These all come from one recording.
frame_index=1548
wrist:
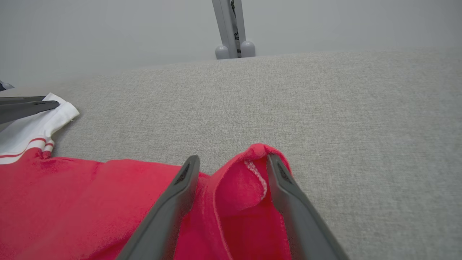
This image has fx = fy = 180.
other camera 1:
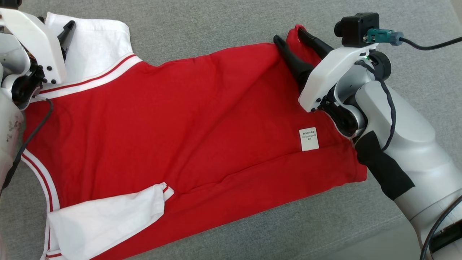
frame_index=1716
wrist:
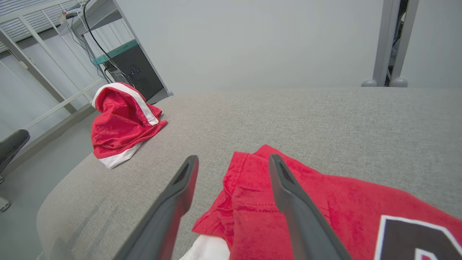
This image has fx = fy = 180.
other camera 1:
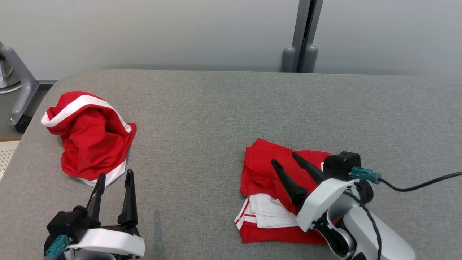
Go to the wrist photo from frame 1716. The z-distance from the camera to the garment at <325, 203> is 0.139 meters.
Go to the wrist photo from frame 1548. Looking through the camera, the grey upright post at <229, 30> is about 0.460 meters away.
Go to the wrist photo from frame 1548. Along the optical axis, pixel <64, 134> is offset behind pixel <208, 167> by 0.057 meters.
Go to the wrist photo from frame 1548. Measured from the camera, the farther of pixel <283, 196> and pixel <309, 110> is pixel <309, 110>.
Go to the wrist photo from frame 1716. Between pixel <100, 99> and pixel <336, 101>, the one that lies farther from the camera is pixel <100, 99>.
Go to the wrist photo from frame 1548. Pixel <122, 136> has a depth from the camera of 0.179 meters.
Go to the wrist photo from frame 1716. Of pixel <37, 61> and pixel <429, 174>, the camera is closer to pixel <429, 174>.
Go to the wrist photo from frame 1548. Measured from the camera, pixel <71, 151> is 0.181 meters away.
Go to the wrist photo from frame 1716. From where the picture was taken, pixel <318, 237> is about 0.062 meters away.
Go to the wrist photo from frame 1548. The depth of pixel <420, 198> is 0.107 meters.
